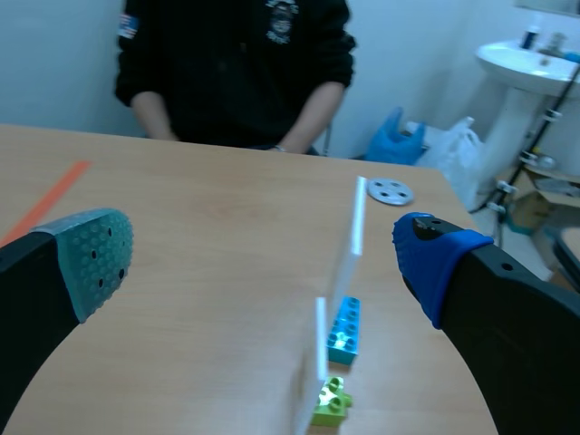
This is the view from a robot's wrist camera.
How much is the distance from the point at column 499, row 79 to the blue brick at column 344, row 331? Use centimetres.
179.8 cm
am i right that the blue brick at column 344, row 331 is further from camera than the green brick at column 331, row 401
Yes
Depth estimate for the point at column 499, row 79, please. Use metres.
1.673 m
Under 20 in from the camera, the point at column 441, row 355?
Yes
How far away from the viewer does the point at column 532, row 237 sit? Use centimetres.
189.2 cm
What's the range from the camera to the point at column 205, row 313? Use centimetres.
35.6 cm
